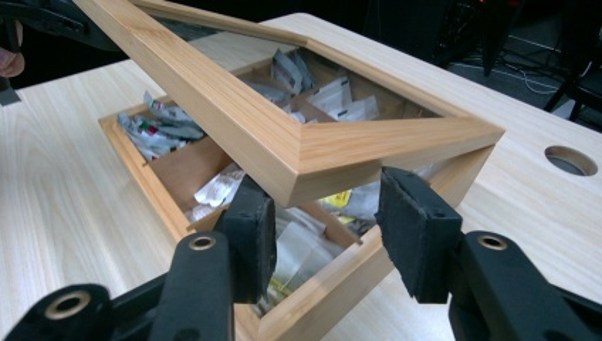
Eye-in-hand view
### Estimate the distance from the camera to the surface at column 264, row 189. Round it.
Around 3 inches

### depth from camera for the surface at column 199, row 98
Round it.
Around 4 inches

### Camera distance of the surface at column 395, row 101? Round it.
Around 11 inches

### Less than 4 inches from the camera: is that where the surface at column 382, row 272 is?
No

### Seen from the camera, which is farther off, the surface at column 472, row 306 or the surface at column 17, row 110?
The surface at column 17, row 110

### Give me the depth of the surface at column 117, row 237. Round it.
Around 10 inches

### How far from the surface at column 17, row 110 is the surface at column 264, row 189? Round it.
Around 19 inches

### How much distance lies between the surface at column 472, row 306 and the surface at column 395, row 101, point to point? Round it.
Around 10 inches

